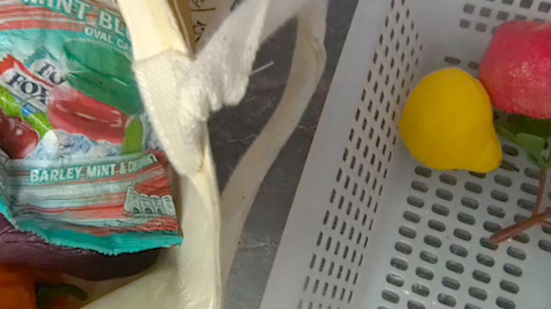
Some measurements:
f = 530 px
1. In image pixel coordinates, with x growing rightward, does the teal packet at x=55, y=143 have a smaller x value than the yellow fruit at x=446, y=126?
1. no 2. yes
2
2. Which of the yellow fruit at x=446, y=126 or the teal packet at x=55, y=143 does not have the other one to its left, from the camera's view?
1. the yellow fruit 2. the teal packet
2
